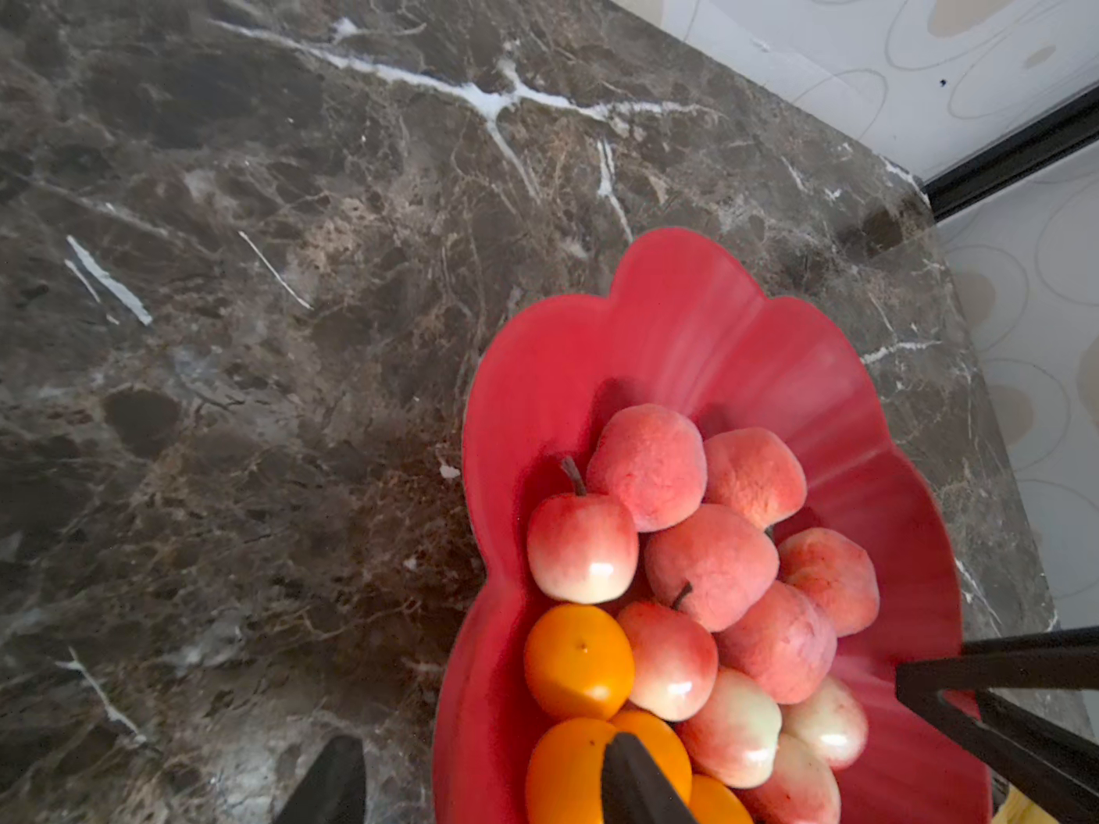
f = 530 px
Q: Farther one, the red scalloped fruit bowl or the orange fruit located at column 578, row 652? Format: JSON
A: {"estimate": "red scalloped fruit bowl"}
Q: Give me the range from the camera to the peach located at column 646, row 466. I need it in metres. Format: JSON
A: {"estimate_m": 0.170}
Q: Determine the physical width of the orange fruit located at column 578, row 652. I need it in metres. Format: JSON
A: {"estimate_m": 0.031}
